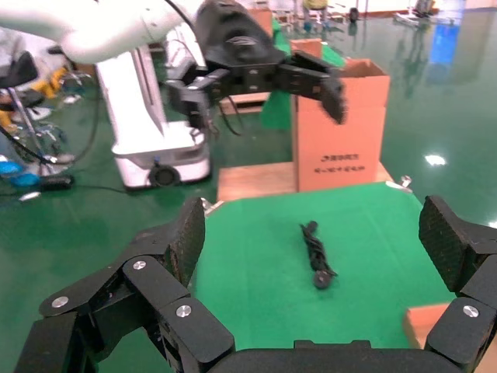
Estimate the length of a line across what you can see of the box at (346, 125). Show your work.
Physical size ≈ 23.1 cm
Opposite edges: (293, 125), (383, 125)
Size in the image = 383 - 293 = 90 px
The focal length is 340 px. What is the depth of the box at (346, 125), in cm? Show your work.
Depth = focal length · physical size / size in the image = 340 · 23.1 / 90 = 87.3 cm
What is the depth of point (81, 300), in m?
0.087
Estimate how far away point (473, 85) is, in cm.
164.9
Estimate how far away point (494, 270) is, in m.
0.095
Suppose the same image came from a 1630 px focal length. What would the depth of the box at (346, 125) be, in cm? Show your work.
Depth = focal length · physical size / size in the image = 1630 · 23.1 / 90 = 418.4 cm
